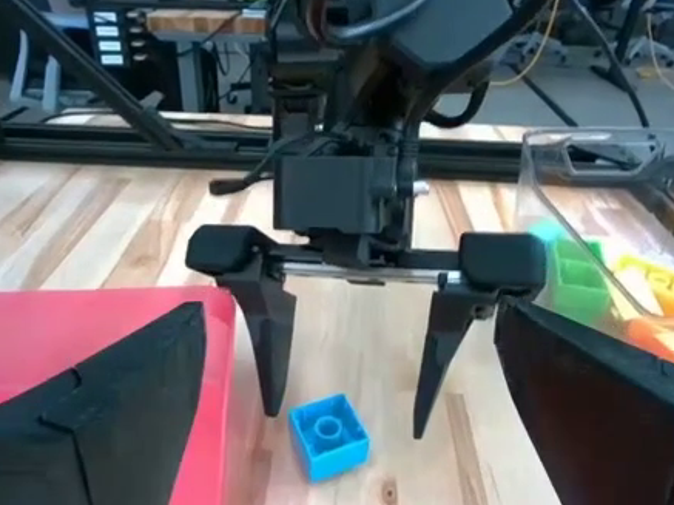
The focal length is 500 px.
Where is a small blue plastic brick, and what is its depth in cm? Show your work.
Location: (326, 428)
Edges: (315, 401), (343, 471)
Apparent span = sqrt((343 - 315)**2 + (471 - 401)**2) = 75 px
True span ~ 3.7 cm
Distance from the camera = focal length * true span / apparent span = 500 * 3.7 / 75 = 24.7 cm
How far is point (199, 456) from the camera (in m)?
0.261
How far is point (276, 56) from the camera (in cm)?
47.1
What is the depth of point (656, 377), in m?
0.069
